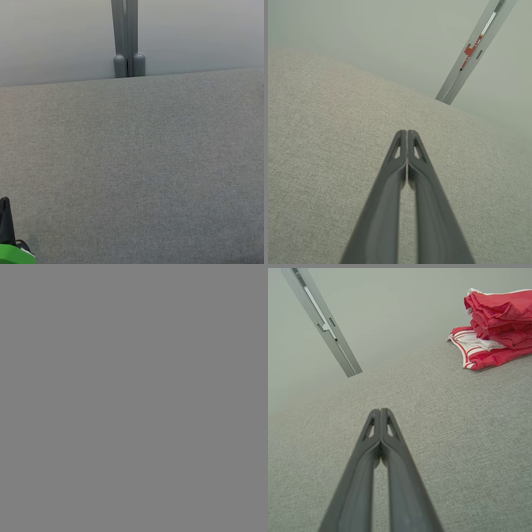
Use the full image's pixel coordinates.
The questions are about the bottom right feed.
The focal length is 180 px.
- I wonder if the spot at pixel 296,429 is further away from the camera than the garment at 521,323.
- yes
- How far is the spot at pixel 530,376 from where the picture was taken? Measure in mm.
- Somewhere near 260 millimeters.
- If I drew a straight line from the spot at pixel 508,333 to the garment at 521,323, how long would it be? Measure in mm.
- It comes to 20 millimeters.
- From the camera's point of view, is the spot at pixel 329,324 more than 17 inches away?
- yes
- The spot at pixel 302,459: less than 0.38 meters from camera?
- yes
